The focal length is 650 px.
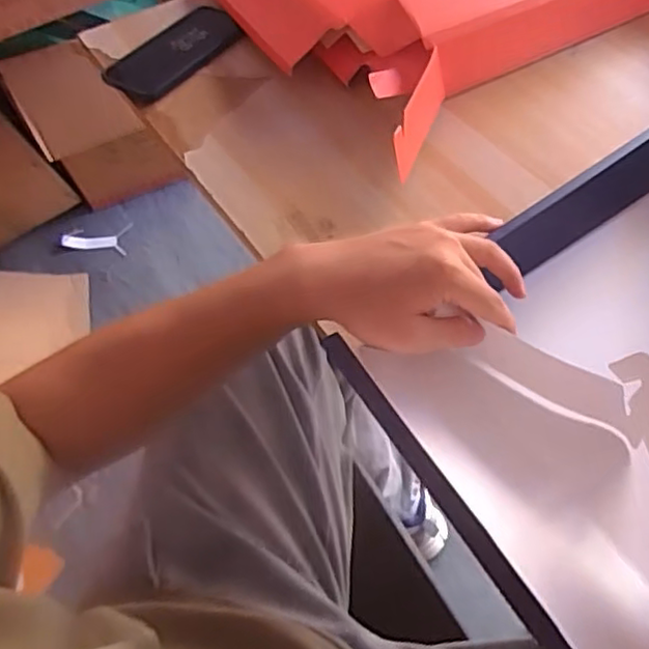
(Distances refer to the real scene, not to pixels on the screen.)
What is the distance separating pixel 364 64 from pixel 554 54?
23.1 centimetres

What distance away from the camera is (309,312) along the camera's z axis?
0.462 meters

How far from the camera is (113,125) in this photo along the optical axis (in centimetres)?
145.1

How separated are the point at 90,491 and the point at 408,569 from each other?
88.7 centimetres

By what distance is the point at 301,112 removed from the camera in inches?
27.88

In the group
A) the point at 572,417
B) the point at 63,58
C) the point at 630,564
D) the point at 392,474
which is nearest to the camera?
the point at 630,564

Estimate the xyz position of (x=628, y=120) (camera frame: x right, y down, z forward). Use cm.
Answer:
(33.1, -22.0, 63.8)

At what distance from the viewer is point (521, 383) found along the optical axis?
491 millimetres

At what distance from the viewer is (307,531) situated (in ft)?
2.309

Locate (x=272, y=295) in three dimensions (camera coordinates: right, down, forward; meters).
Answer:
(-0.031, -0.023, 0.469)

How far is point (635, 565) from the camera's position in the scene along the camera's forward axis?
0.409 meters

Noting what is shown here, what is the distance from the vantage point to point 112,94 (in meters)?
1.440

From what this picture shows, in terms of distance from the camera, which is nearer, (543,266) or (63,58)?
(543,266)

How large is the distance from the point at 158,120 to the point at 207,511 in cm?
39.9

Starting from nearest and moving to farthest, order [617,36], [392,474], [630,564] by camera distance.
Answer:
[630,564] < [617,36] < [392,474]

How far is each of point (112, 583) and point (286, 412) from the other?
0.204m

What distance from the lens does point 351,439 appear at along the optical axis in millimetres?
905

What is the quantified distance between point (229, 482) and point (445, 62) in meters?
0.469

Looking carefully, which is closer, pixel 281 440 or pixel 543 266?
pixel 543 266

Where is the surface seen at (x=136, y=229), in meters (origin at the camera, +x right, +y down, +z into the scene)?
(-0.448, -0.256, 1.772)

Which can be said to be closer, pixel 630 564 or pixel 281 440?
pixel 630 564

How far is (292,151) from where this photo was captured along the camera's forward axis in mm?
677

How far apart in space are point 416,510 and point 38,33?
46.42 inches
